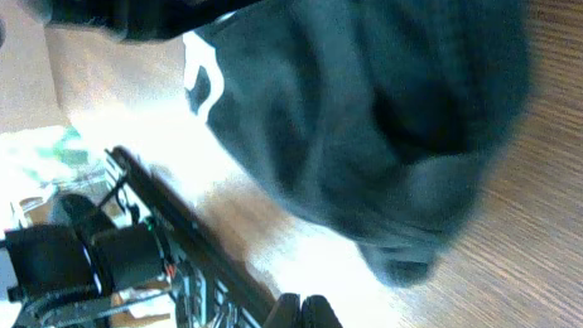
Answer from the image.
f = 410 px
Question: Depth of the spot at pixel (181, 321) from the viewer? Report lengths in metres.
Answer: 0.420

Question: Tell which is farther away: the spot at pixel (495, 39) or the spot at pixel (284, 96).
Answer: spot at pixel (284, 96)

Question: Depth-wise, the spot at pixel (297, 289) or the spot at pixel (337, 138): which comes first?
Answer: spot at pixel (337, 138)

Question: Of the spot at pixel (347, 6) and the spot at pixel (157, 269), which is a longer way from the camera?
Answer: spot at pixel (157, 269)

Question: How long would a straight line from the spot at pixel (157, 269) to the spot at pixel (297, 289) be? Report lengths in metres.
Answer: 0.182

